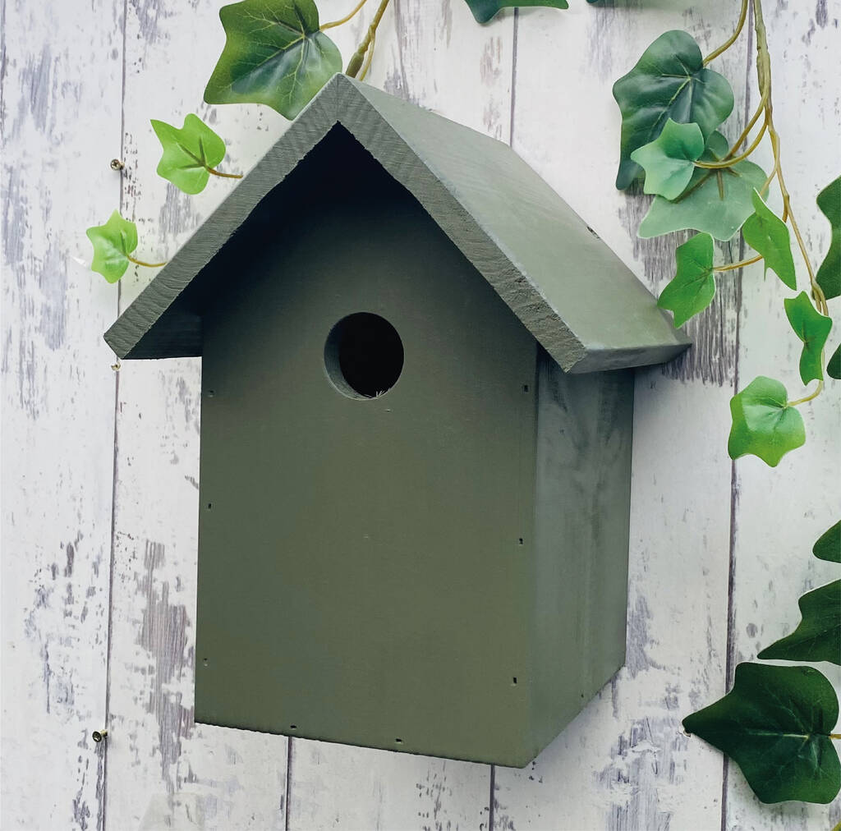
In this picture, how far from the camera is the ivy leaf located at <667, 96>? 619 millimetres
What's the overall length of the ivy leaf located at <667, 96>? 59 millimetres
Estimate the actual length of the birdhouse side panel located at <579, 539>. 134 millimetres
Where along the depth axis is the circular entrance hole located at <363, 355>, counting from the camera? 639 millimetres
Longest side of the wooden bird box located at <403, 438> — how long? 228 millimetres
Could a parallel gripper set to 70 millimetres close around the wooden bird box located at <403, 438>? Return a boolean. False
The circular entrance hole located at <363, 355>: how wide? 31 millimetres
What distance separates the ivy leaf located at <667, 96> from the pitched roof located at <462, 209>? 141 millimetres
